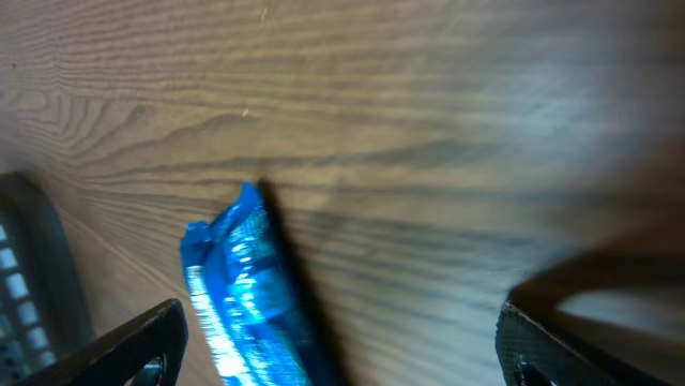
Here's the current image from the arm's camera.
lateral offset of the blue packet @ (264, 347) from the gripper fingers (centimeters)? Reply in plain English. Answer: To line the gripper up with the blue packet @ (264, 347), it needs to move 2.9 cm to the left.
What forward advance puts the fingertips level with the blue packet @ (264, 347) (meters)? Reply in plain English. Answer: Moving straight along its axis, the tool tip reaches the level of the blue packet @ (264, 347) after 0.026 m.
